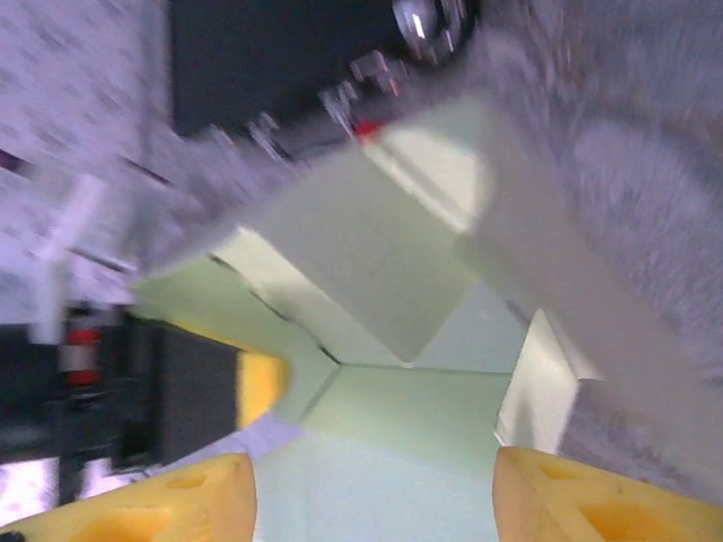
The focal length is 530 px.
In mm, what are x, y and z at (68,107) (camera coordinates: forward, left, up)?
(648, 360, 201)

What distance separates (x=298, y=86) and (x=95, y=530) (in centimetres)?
31.4

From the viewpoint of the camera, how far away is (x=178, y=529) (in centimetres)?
6.5

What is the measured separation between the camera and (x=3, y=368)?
0.195 m

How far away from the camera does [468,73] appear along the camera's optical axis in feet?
1.036

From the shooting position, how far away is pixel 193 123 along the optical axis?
0.440 meters

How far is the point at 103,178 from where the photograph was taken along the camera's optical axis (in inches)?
8.01

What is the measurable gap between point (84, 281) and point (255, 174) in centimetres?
34.1

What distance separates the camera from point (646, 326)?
0.247 m

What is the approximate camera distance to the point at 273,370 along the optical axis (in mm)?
245

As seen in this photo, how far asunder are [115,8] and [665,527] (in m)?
0.788

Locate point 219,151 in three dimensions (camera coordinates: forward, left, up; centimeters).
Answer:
(53.8, 14.5, 12.1)

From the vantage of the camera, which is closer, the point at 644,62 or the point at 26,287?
the point at 644,62

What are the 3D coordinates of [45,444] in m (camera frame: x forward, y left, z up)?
(0.200, 0.121, -0.066)

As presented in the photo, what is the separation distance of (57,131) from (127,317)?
20.94 inches

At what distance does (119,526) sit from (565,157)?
10.37 inches

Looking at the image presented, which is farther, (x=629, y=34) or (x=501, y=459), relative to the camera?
(x=629, y=34)

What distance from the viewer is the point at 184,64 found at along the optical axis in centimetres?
44.2

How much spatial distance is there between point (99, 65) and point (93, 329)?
597 millimetres

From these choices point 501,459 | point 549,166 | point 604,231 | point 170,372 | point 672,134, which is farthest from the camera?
point 549,166

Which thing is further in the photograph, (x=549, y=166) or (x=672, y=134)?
(x=549, y=166)

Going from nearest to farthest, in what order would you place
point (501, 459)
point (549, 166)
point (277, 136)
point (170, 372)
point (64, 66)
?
point (501, 459)
point (170, 372)
point (549, 166)
point (277, 136)
point (64, 66)

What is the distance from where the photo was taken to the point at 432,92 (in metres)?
0.337
